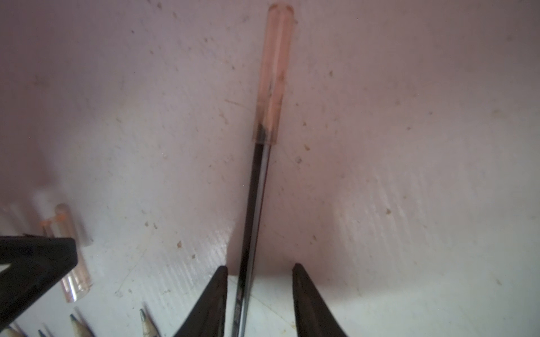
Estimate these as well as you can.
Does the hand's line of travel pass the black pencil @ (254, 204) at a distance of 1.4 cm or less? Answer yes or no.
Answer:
no
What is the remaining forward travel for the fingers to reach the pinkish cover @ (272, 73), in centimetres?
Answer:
2.5 cm
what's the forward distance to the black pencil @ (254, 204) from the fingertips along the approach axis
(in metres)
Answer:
0.012 m
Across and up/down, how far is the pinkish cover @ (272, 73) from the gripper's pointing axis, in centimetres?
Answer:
right by 0.4 cm, up by 8.6 cm
